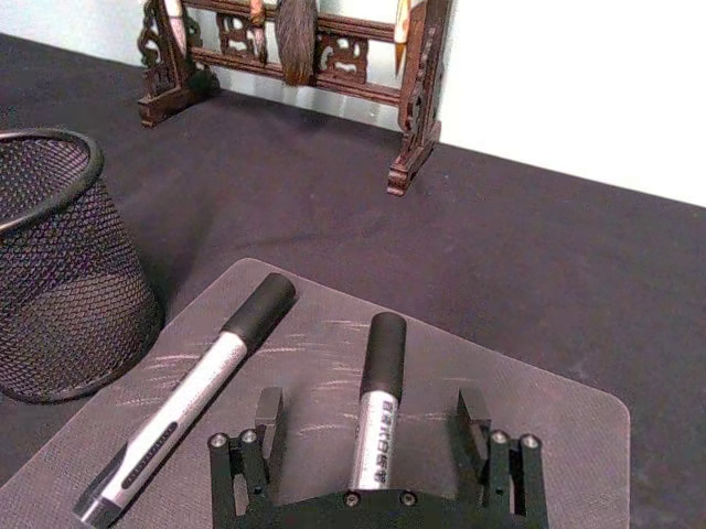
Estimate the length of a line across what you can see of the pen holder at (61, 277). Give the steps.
True span ~ 12.1 cm
Opposite edges: (80, 133), (80, 397)
Span in pixels = 397 - 133 = 264 px
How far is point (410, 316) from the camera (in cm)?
24.6
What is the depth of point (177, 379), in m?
0.21
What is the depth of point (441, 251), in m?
0.29
